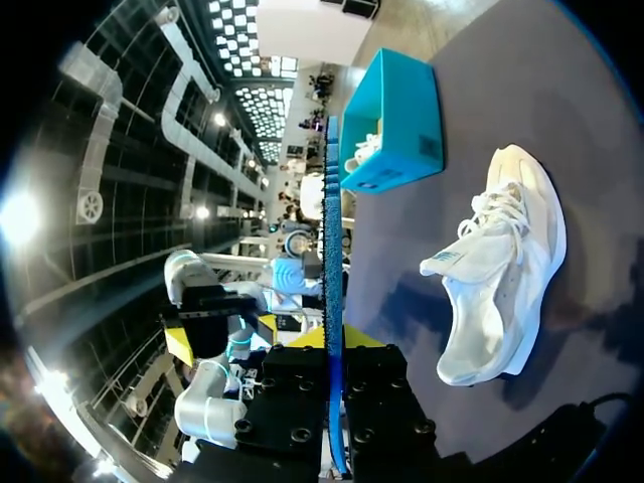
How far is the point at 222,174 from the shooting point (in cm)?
665.9

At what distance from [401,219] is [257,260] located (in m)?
6.468

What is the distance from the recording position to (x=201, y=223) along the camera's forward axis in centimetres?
613.8

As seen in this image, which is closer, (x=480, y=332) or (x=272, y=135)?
(x=480, y=332)

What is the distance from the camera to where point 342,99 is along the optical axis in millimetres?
4607

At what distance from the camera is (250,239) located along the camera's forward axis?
7.193 metres

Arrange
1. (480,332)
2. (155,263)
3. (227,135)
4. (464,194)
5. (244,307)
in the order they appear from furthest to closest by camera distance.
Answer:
(227,135)
(155,263)
(464,194)
(244,307)
(480,332)

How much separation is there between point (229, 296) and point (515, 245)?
330 mm

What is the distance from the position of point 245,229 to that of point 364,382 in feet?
26.173

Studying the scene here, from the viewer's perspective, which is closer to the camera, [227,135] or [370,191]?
[370,191]

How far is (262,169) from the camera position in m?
7.372

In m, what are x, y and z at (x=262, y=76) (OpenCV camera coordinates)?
(-2.507, -5.762, 5.099)

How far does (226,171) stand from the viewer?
680.6 centimetres

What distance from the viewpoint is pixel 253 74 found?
494.2 centimetres

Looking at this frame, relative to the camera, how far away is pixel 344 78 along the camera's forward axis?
4.486 meters

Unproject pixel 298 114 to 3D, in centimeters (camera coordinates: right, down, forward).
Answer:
(-129.9, -456.0, 613.6)

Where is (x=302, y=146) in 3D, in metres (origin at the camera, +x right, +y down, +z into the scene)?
(-1.194, -3.557, 6.792)

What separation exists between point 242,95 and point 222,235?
5.333m

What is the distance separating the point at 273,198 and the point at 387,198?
7.349 m

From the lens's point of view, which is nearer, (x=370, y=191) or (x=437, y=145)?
(x=437, y=145)

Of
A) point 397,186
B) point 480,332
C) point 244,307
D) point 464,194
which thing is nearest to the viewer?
point 480,332

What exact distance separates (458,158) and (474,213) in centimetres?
11.4

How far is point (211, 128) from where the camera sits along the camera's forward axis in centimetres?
545.2
